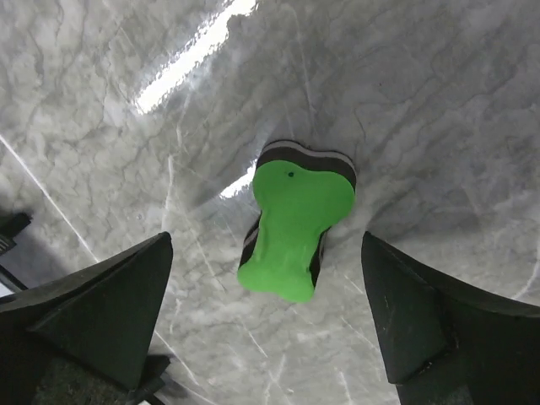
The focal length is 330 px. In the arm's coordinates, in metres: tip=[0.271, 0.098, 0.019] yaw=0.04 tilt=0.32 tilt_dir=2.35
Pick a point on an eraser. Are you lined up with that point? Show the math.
Eraser: pixel (297, 224)
Going straight down, the gripper lands at: (265, 241)
Error right in the picture ≈ 0.016 m
Error up in the picture ≈ 0.019 m
Picture right, in the arm's axes = (cos(yaw), sin(yaw)) = (cos(0.04), sin(0.04)) = (0.999, 0.040)
Picture up, in the arm's axes = (-sin(yaw), cos(yaw)) = (-0.040, 0.999)
Move = error right × picture right + error up × picture up = 0.016 × (0.999, 0.040) + 0.019 × (-0.040, 0.999) = (0.015, 0.020) m
Target = tip + move = (0.271, 0.098) + (0.015, 0.020) = (0.286, 0.118) m
Distance to move = √(0.015² + 0.020²) = 0.025 m
Lined up (within 0.02 m)? 0.025 ≥ 0.02, so no
